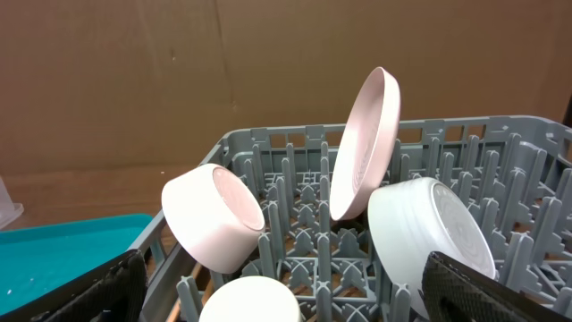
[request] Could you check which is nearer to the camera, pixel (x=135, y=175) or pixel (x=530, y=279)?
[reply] Pixel (x=530, y=279).
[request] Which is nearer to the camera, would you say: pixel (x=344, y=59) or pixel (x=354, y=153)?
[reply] Pixel (x=354, y=153).
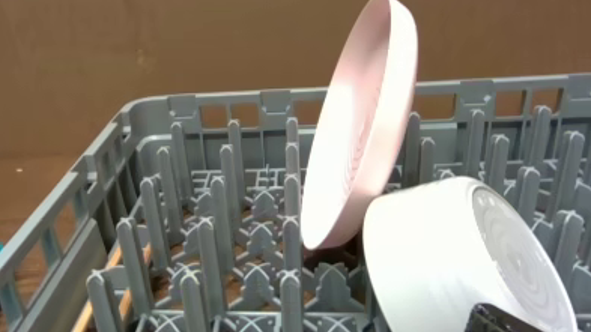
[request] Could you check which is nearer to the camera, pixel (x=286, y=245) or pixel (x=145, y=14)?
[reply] Pixel (x=286, y=245).
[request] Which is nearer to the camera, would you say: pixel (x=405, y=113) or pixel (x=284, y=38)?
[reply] Pixel (x=405, y=113).
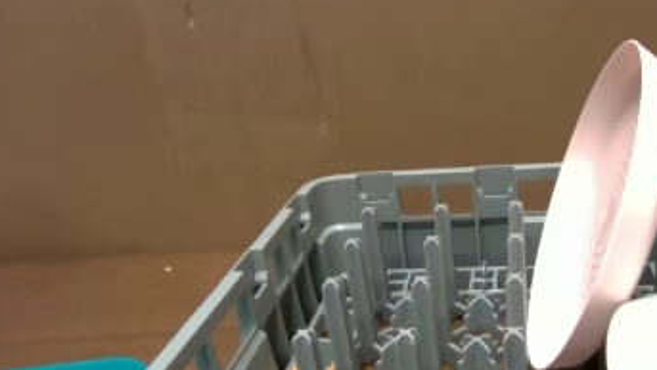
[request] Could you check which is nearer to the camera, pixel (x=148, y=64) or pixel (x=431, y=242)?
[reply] Pixel (x=431, y=242).
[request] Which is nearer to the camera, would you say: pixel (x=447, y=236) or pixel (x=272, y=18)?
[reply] Pixel (x=447, y=236).
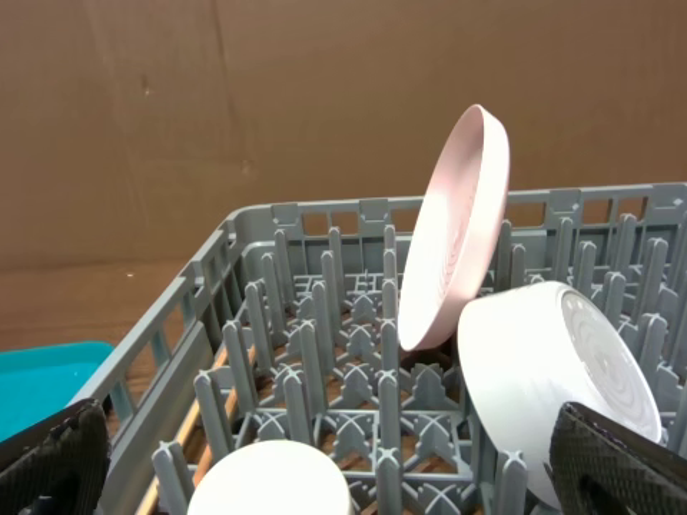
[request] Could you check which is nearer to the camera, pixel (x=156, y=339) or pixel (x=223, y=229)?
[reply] Pixel (x=156, y=339).
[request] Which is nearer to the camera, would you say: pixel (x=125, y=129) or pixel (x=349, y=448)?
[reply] Pixel (x=349, y=448).
